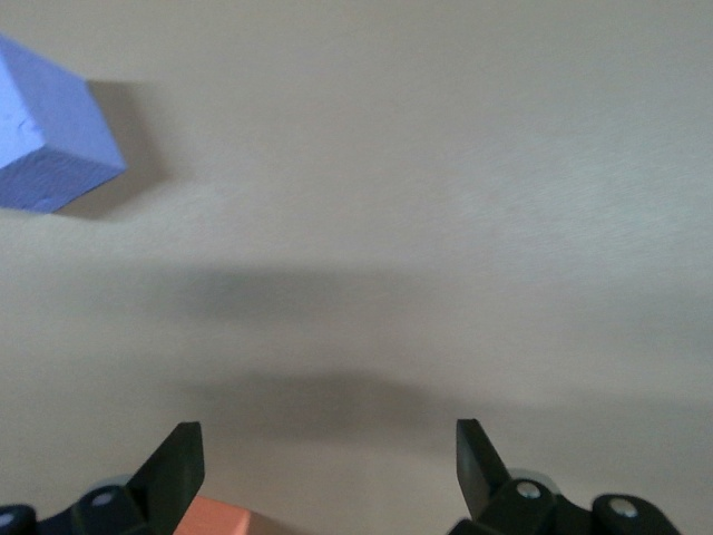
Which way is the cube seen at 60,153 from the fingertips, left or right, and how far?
left 137 mm

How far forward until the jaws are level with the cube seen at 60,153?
63 mm

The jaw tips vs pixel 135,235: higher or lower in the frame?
lower

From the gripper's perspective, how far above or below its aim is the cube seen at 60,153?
up 111 mm

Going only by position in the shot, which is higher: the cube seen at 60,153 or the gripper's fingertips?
the cube seen at 60,153

